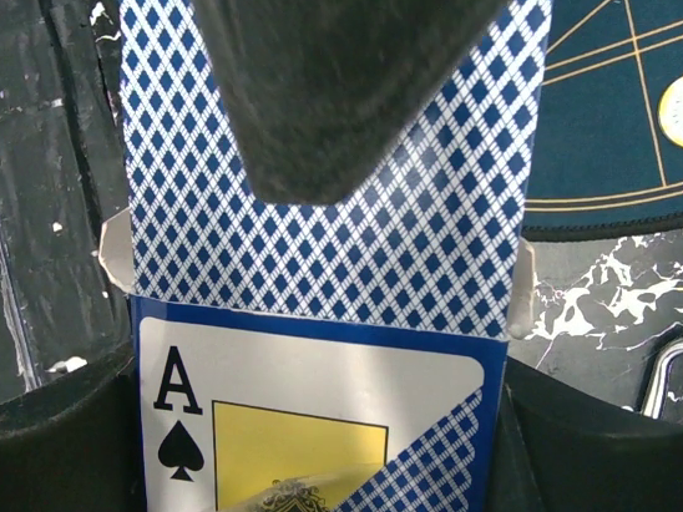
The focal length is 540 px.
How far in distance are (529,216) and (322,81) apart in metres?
0.27

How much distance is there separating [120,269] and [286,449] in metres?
0.04

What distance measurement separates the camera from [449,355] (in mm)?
84

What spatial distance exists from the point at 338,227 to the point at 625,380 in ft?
0.97

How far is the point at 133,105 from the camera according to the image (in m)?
0.08

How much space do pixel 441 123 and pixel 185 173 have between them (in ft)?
0.13

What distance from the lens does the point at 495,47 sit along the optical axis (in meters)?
0.07

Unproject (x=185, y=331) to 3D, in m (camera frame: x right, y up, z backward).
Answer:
(-0.027, -0.013, -0.091)

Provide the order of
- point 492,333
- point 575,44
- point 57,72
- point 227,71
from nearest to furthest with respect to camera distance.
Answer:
point 227,71
point 492,333
point 575,44
point 57,72

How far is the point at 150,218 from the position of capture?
0.289 feet

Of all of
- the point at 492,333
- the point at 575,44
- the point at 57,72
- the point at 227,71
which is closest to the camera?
the point at 227,71

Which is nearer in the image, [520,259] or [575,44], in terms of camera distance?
[520,259]

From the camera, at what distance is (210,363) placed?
9.1 cm

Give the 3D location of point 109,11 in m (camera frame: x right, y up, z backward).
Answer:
(-0.139, 0.146, -0.313)

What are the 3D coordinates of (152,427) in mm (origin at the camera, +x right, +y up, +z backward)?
(-34, -31, -96)

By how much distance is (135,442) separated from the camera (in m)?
0.09

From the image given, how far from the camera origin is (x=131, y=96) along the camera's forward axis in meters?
0.08

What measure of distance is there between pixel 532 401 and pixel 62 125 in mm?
333

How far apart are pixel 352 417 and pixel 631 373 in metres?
0.28

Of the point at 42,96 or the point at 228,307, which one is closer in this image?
the point at 228,307

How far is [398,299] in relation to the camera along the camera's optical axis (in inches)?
3.27

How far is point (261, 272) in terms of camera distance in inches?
3.39
